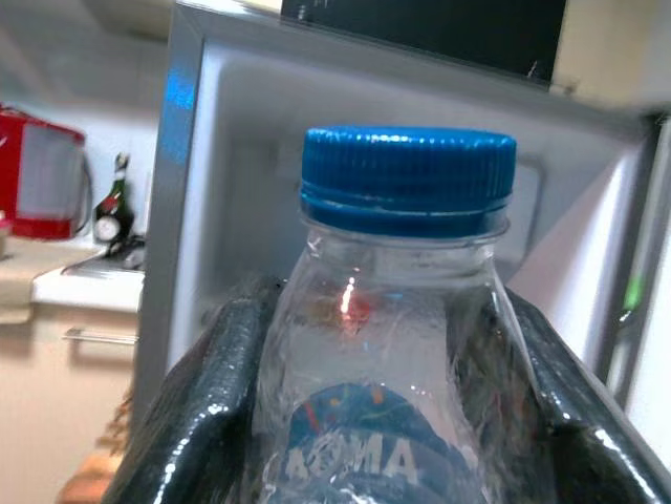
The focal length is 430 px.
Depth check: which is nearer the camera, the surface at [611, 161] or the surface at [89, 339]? surface at [611, 161]
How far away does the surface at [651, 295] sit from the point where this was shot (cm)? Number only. 31.6
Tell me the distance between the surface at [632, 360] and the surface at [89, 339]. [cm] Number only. 75.9
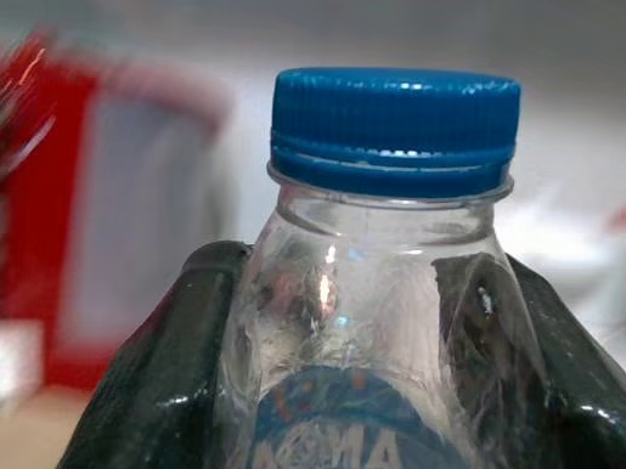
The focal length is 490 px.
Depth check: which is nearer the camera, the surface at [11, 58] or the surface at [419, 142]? surface at [419, 142]
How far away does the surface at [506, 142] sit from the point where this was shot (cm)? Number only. 6.4
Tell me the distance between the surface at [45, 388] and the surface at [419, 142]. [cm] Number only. 42.8
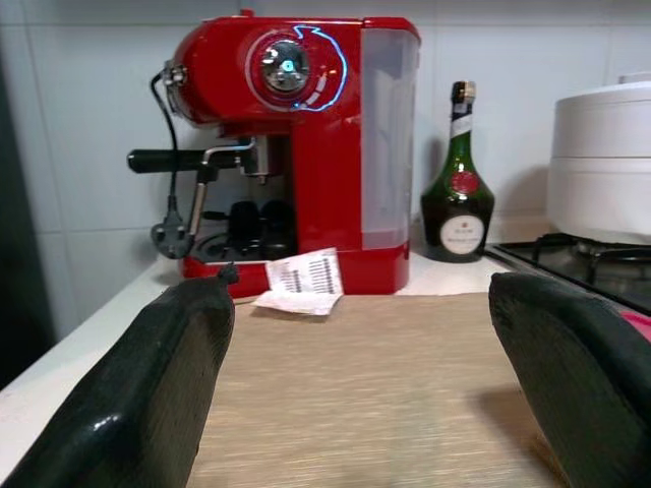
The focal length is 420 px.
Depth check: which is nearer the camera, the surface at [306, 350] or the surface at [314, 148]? surface at [306, 350]
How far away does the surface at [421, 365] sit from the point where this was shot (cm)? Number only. 30.1
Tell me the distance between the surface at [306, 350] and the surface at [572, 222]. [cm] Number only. 37.1
